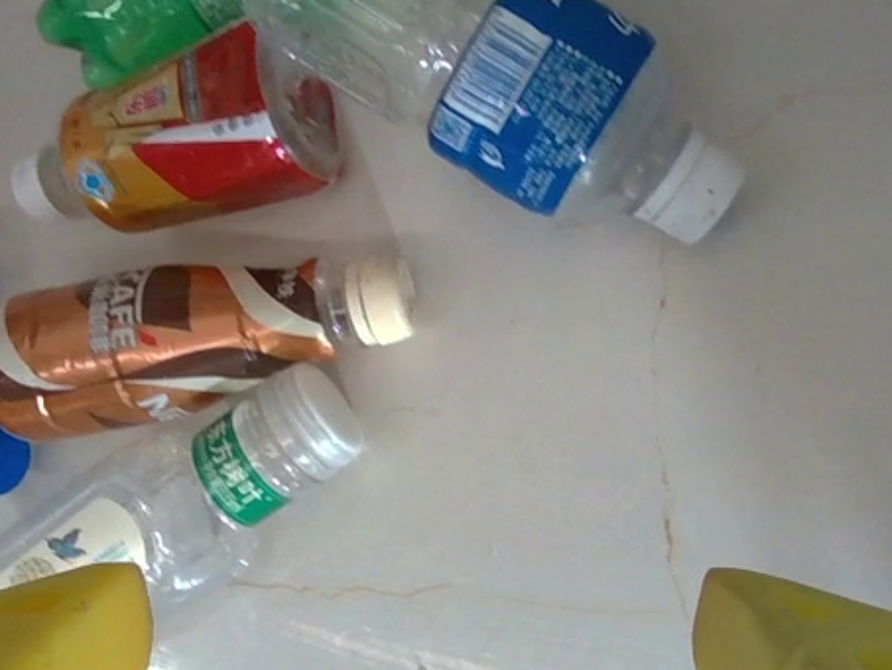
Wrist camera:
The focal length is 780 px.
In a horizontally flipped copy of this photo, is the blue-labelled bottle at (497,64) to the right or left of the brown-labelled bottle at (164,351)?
left
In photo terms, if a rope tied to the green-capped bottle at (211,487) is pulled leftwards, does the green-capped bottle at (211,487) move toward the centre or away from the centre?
away from the centre
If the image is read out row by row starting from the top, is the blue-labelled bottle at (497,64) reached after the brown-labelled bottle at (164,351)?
no
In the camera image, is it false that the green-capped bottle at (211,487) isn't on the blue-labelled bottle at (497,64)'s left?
yes
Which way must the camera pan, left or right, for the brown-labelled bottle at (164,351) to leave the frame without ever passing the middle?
right
